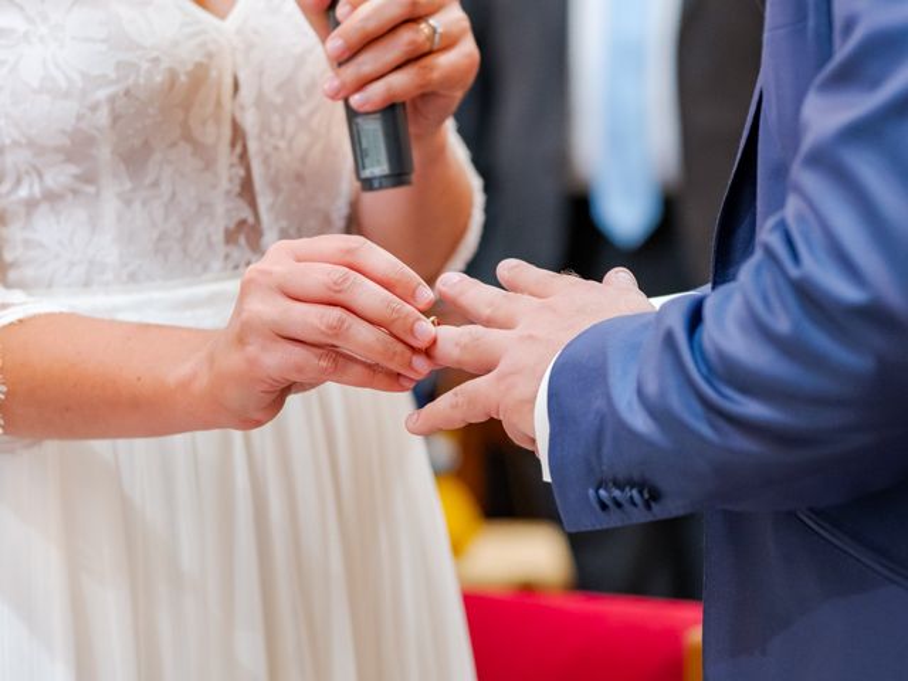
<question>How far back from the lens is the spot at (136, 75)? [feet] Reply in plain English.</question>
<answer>Seen from the camera, the spot at (136, 75) lies at a depth of 4.9 ft.</answer>
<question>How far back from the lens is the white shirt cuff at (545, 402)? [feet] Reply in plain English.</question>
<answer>Seen from the camera, the white shirt cuff at (545, 402) lies at a depth of 4.0 ft.</answer>
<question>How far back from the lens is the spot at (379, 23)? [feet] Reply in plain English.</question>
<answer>Seen from the camera, the spot at (379, 23) lies at a depth of 4.8 ft.</answer>
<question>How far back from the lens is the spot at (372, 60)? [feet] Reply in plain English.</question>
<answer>Seen from the camera, the spot at (372, 60) lies at a depth of 4.8 ft.</answer>
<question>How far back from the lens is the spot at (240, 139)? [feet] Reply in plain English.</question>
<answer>Seen from the camera, the spot at (240, 139) lies at a depth of 5.2 ft.</answer>
